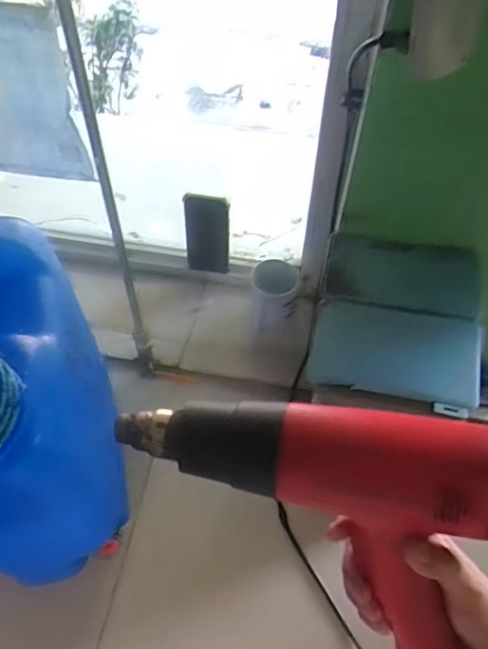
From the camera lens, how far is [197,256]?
0.984 m

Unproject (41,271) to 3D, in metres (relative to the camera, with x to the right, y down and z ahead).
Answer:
(-0.216, -0.056, 0.584)

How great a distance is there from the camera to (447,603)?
1.178ft

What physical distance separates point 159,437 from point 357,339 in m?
0.295

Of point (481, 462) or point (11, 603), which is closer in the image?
point (481, 462)

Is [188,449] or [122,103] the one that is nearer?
[188,449]

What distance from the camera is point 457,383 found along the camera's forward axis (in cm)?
57.8

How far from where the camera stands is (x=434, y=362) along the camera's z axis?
589 millimetres

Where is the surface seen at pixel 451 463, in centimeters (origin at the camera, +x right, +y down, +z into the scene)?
(12.3, 8.3, 32.7)

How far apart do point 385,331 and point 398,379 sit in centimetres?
5.6

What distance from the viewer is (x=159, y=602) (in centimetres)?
72.7

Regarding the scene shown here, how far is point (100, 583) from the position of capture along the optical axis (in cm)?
73.6

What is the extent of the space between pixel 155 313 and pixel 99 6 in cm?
210.9

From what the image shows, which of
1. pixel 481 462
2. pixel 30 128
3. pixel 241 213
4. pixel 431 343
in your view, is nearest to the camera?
pixel 481 462

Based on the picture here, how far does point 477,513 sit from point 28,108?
2.598ft

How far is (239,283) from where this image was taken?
38.36 inches

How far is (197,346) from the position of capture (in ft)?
3.068

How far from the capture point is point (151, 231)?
1.014m

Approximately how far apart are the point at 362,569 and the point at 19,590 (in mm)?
566

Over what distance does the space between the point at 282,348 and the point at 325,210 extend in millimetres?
246

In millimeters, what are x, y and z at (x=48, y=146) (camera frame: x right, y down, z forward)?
(-309, -282, 871)

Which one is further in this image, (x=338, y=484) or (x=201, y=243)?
(x=201, y=243)

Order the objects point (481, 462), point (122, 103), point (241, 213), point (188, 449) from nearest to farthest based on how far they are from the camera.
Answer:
point (481, 462) → point (188, 449) → point (241, 213) → point (122, 103)
